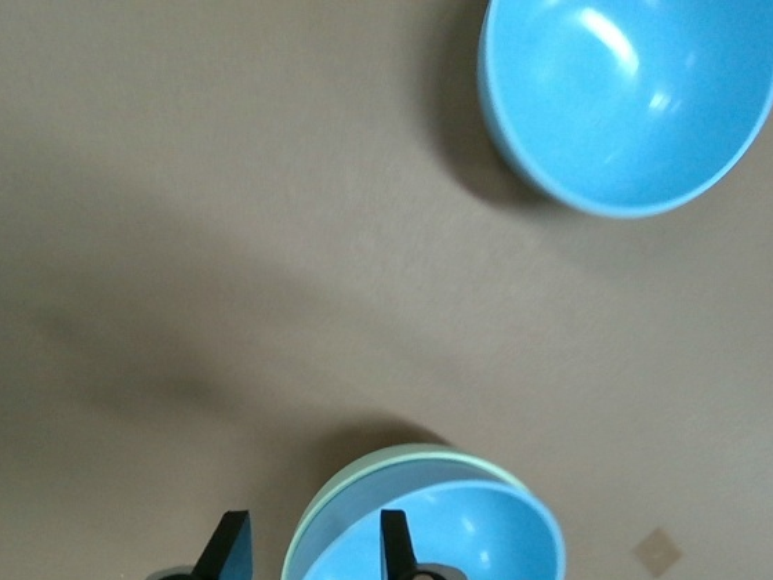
Question: How far ahead of your fingertips is the bowl seen at 619,104, counting only the way the gripper faces? Reply in plain English.
Answer: The forward distance from the fingertips along the tool axis to the bowl seen at 619,104 is 11.8 centimeters.

Question: How far sideways must you move the gripper to be aligned with the bowl seen at 619,104? Reply in plain English.
Answer: I need to move sideways to line up with the bowl seen at 619,104, and the move is 14.6 centimeters right.

Question: What's the vertical misalignment between the gripper heading and the bowl seen at 619,104, seen in the wrist cam? Reply in plain English.
Answer: In the wrist camera image, the vertical offset of the bowl seen at 619,104 from the gripper's pointing line is 17.0 centimeters up.

